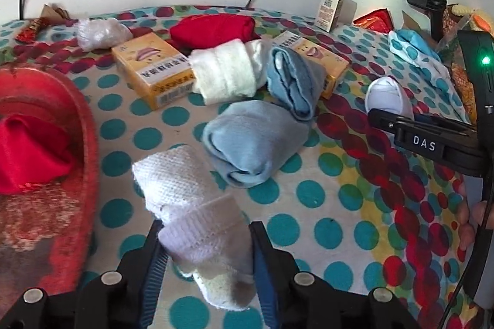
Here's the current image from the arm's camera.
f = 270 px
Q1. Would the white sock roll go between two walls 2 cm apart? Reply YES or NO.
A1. NO

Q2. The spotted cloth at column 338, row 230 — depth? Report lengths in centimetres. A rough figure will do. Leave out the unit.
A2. 18

